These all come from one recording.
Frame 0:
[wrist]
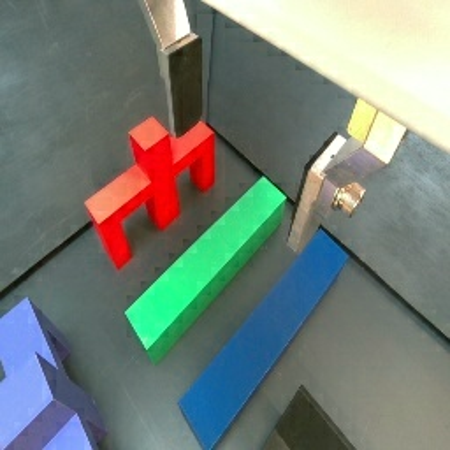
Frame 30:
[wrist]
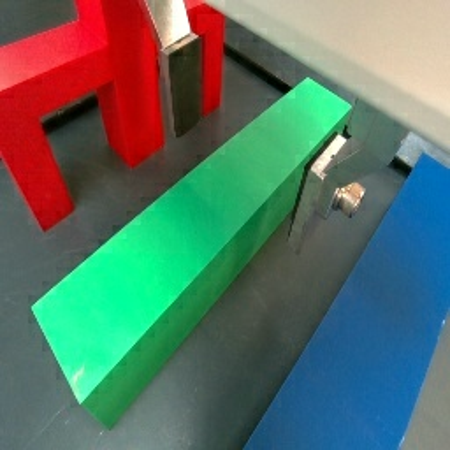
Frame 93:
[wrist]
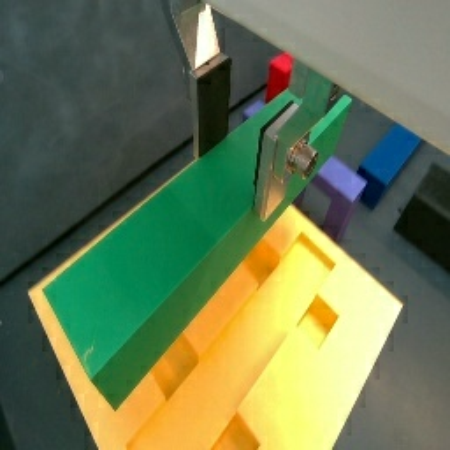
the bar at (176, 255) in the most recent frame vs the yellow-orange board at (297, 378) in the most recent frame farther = The yellow-orange board.
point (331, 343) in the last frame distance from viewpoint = 21.9 cm.
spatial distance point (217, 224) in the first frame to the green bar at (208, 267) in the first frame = 4.4 cm.
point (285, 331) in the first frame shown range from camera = 25.0 cm.
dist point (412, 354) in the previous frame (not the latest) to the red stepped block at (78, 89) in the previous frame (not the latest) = 17.8 cm.
